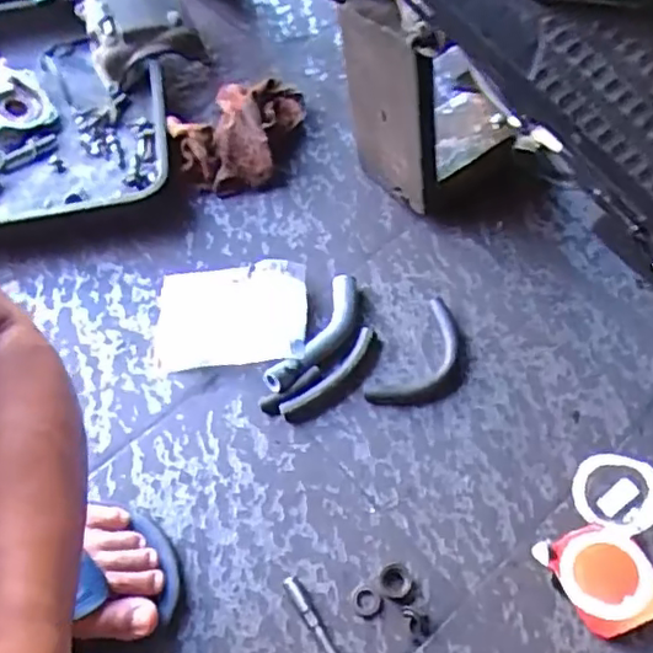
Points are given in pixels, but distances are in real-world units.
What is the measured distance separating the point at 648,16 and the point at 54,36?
2.446 feet

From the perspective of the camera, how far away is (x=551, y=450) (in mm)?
626

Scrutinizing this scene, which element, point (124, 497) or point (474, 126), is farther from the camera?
point (474, 126)

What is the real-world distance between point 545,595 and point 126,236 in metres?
0.539

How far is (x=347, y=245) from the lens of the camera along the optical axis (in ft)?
2.389

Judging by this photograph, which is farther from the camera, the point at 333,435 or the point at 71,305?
the point at 71,305

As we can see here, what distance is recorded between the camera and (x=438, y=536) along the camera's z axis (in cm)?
59.4

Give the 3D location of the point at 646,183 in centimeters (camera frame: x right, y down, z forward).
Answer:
(16.4, -7.3, 36.2)

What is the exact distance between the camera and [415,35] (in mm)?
556

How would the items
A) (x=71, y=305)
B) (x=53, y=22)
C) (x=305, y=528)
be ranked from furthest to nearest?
(x=53, y=22)
(x=71, y=305)
(x=305, y=528)

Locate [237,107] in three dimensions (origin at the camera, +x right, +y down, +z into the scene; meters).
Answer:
(-0.098, -0.243, 0.778)

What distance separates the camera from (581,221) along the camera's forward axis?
28.90 inches

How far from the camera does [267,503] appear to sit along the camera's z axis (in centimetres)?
61.4

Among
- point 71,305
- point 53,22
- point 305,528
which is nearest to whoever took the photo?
point 305,528

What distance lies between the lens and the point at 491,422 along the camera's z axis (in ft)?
2.110

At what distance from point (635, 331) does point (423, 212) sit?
0.241 metres

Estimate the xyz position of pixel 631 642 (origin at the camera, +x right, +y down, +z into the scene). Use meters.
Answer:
(0.238, 0.247, 0.546)

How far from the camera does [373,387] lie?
26.06 inches

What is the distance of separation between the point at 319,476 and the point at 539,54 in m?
0.392

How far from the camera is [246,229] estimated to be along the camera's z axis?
2.525 feet

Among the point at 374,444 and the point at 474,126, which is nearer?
the point at 374,444

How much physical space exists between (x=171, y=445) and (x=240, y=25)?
59.4 centimetres

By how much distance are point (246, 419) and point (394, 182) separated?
295 mm
